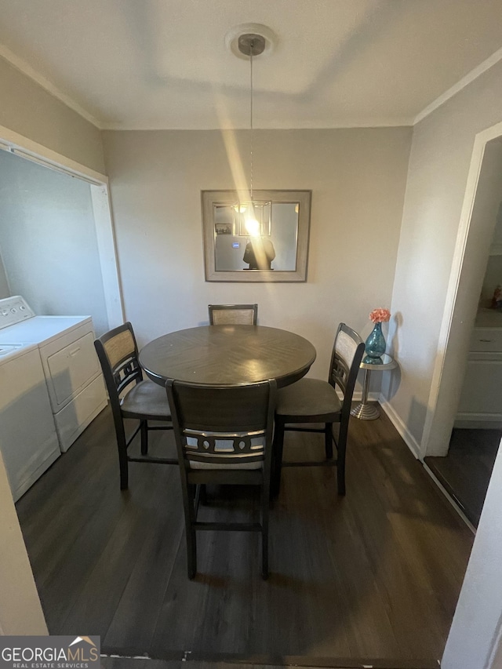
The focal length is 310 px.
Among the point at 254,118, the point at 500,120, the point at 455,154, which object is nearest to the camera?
the point at 500,120

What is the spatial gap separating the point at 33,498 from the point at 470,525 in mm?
2531

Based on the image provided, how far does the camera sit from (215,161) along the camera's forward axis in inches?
97.8

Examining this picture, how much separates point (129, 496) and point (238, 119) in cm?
275

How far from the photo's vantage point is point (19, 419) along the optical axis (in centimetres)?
185

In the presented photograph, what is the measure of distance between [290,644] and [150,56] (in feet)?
8.88

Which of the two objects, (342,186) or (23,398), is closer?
(23,398)

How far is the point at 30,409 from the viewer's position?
1946 mm

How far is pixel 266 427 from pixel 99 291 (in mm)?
2301

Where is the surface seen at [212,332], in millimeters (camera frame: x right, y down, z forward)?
(-280, -12, 2271)

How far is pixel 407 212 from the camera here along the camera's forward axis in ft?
8.09

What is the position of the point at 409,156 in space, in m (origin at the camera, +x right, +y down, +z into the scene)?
(1.25, -1.40, 2.43)

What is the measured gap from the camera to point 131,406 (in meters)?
1.85

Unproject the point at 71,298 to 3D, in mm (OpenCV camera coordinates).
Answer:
(-1659, -334, 2854)

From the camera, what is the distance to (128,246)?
2684 millimetres

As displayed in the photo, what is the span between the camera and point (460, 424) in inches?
97.2

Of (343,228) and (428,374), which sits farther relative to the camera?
(343,228)

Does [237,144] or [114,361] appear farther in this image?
[237,144]

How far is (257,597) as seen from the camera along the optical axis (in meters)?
1.36

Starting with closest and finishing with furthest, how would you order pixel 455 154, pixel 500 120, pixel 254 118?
pixel 500 120 < pixel 455 154 < pixel 254 118

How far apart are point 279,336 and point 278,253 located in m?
0.83

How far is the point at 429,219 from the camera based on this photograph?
7.06ft

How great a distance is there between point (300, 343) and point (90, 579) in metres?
1.63
